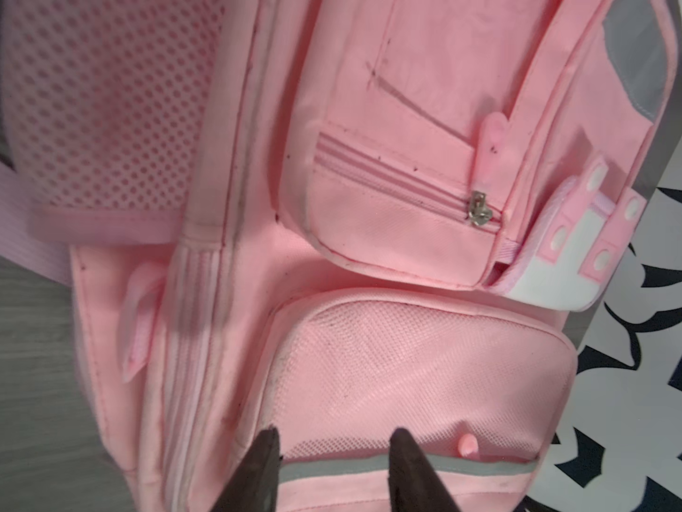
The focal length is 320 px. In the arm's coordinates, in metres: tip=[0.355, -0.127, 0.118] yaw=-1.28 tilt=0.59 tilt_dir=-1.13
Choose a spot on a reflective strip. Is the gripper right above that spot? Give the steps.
Reflective strip: at (454, 467)
Where the gripper would land: (266, 368)
Error right in the picture ≈ 0.104 m
Error up in the picture ≈ -0.096 m
Picture right, in the arm's axes = (cos(yaw), sin(yaw)) = (cos(-1.28), sin(-1.28)) = (0.287, -0.958)
Picture up, in the arm's axes = (-sin(yaw), cos(yaw)) = (0.958, 0.287)
Move = error right · picture right + error up · picture up = 0.104 · (0.287, -0.958) + (-0.096) · (0.958, 0.287) = (-0.062, -0.127) m
Goal = tip + move = (0.355, -0.127) + (-0.062, -0.127) = (0.293, -0.254) m
Distance to move = √((-0.062)² + (-0.127)²) = 0.141 m
Lined up (within 0.02 m)? 0.141 ≥ 0.02, so no
